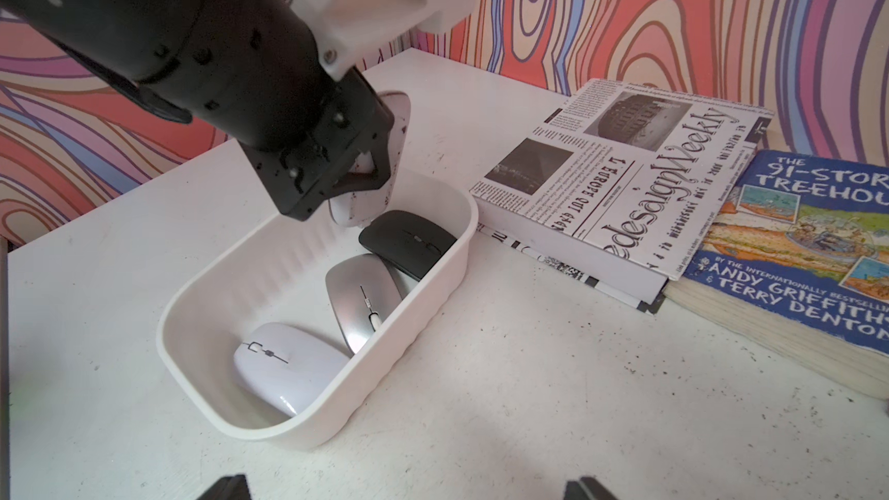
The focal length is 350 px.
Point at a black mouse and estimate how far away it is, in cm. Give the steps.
Position in the image: (400, 237)
Endpoints: (390, 264), (421, 216)
Size in the image = sqrt((421 - 390)^2 + (264 - 216)^2) = 57 px
Actual size: about 5.8 cm
Distance = focal length * actual size / size in the image = 350 * 5.8 / 57 = 35.6 cm
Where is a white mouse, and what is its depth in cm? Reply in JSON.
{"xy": [286, 364], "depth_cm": 26.8}
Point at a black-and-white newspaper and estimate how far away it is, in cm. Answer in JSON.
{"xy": [623, 173], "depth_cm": 32.0}
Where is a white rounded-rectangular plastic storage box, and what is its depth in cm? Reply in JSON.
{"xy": [262, 284], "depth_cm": 33.8}
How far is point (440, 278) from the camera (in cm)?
26.8
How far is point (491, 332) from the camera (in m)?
0.288
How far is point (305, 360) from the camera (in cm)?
26.8
